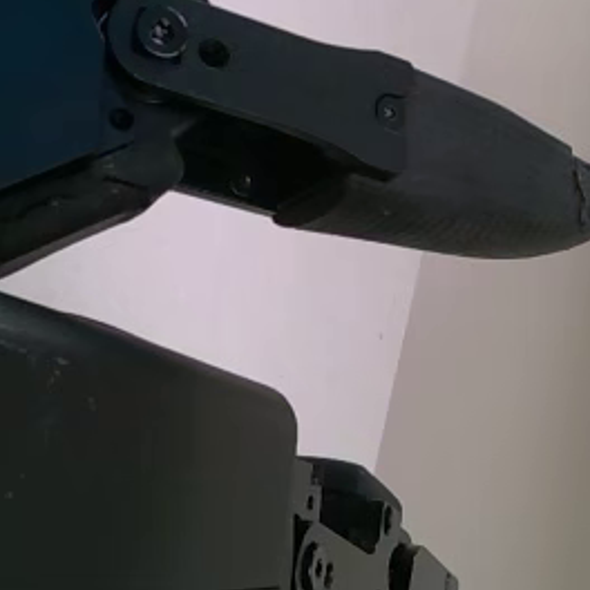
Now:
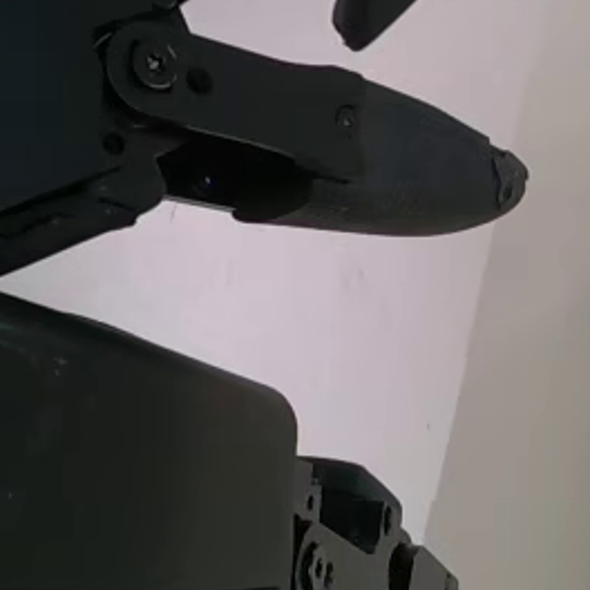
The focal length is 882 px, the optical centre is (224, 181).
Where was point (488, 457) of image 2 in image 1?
[442, 373]
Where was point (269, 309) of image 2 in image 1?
[220, 223]
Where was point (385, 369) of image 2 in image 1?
[338, 284]
